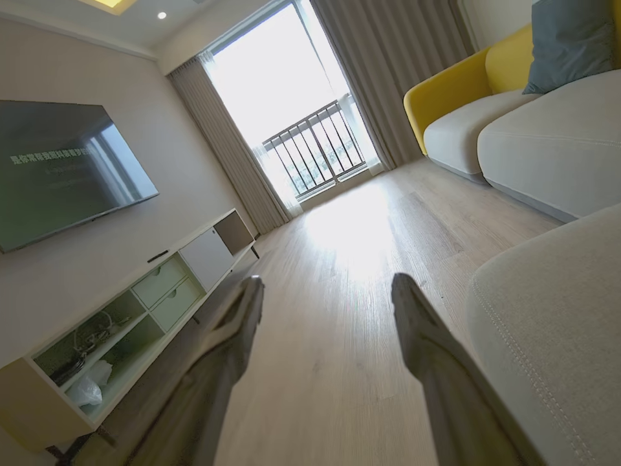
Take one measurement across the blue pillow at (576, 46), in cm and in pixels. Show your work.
Physical size ≈ 31.9 cm
Edges: (533, 46), (613, 46)
Apparent size = 613 - 533 = 80 px
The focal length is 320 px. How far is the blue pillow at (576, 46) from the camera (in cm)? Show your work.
Depth = focal length × physical size / apparent size = 320 × 31.9 / 80 = 127.6 cm
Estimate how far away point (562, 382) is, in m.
0.29
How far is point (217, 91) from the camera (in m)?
3.25
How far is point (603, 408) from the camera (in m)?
0.25
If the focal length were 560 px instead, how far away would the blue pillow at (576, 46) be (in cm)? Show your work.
Depth = focal length × physical size / apparent size = 560 × 31.9 / 80 = 223.3 cm
